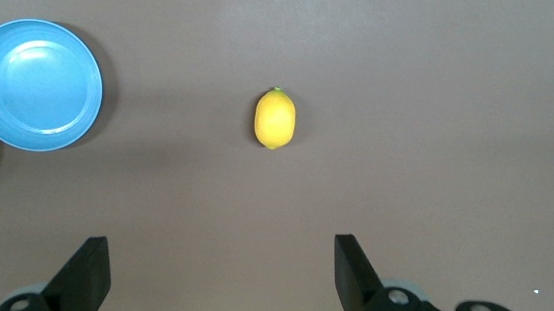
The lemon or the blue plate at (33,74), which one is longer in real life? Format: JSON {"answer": "blue plate"}
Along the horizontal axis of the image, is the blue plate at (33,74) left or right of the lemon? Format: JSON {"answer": "left"}
